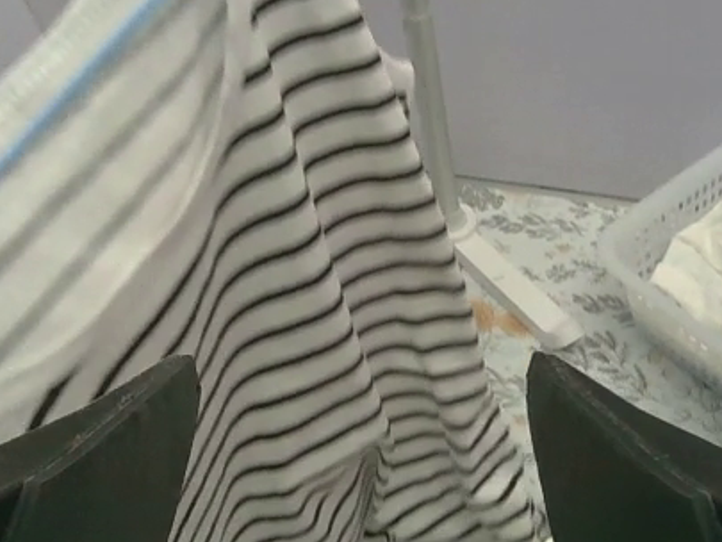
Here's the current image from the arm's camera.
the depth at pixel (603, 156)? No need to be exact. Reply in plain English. 29 inches.
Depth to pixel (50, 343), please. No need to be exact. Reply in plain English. It's 8 inches away.
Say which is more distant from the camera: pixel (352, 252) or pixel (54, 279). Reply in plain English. Pixel (352, 252) is the more distant one.
